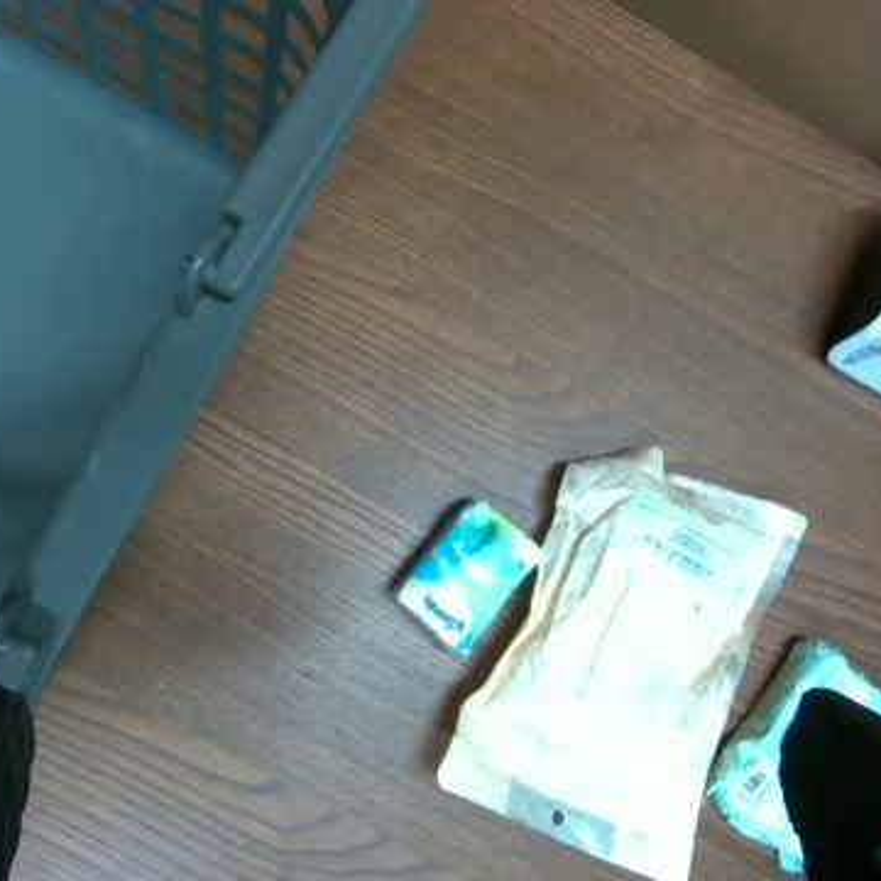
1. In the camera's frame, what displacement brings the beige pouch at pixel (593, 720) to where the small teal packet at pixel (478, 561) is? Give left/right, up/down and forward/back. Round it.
0.06 meters to the left, 0.09 meters up and 0.00 meters forward
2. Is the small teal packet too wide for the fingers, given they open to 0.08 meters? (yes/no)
No
